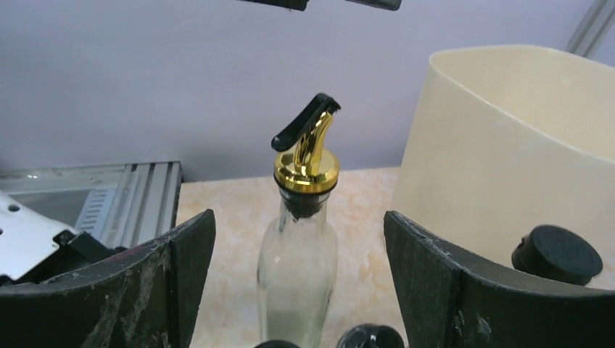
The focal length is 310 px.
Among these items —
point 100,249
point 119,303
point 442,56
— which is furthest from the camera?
point 442,56

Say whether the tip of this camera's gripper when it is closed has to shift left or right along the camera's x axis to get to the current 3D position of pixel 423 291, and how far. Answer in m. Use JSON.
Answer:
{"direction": "right", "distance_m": 0.042}

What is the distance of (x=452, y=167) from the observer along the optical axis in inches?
11.11

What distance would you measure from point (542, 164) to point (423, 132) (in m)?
0.116

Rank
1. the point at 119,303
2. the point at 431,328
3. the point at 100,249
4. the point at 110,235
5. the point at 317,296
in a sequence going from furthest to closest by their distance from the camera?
the point at 110,235, the point at 100,249, the point at 317,296, the point at 431,328, the point at 119,303

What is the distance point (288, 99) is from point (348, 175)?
0.173 metres

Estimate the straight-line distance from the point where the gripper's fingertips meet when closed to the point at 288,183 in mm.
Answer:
22

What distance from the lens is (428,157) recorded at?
0.313 meters

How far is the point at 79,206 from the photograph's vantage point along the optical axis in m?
0.464

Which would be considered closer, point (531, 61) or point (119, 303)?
point (119, 303)

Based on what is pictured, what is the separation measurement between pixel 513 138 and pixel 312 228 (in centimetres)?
15.9

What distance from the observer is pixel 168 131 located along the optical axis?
52.0 centimetres

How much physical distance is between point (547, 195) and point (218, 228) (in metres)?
0.390

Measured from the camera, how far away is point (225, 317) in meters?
0.361

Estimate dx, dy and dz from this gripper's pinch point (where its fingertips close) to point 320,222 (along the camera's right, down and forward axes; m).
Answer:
(0.012, 0.008, 0.041)

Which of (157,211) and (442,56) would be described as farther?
(157,211)

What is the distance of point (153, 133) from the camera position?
0.516 meters

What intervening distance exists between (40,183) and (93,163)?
79 millimetres

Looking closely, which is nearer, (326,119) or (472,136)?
(326,119)

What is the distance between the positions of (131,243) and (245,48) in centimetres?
31.8

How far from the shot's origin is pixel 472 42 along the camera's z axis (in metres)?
0.527

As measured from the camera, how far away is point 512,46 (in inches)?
13.98

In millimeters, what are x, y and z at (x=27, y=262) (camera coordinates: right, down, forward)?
(-200, 61, 222)

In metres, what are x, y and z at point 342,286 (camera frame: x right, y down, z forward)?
(0.045, 0.142, 0.403)

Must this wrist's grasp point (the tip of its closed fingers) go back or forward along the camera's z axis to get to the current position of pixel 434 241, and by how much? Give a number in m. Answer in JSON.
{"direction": "back", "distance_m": 0.044}

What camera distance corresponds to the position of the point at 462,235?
0.976ft

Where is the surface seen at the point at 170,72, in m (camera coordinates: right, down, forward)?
(-0.203, -0.152, 0.459)
